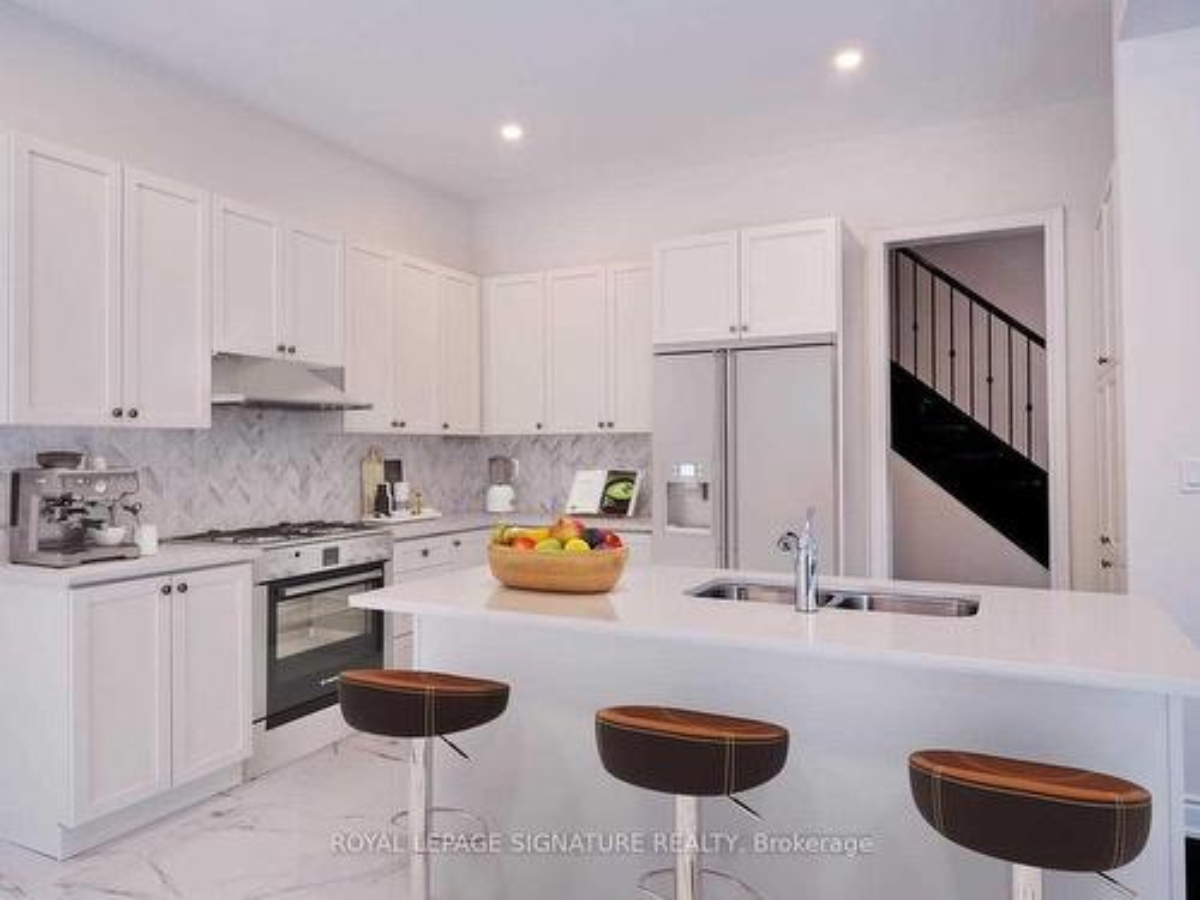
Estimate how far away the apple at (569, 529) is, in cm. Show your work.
Endpoints: (549, 529), (585, 529)
True size ~ 10.6 cm
Size in pixels = 585 - 549 = 36 px
Focal length ~ 840 px
Depth = focal length * true size / size in pixels = 840 * 10.6 / 36 = 247.3 cm
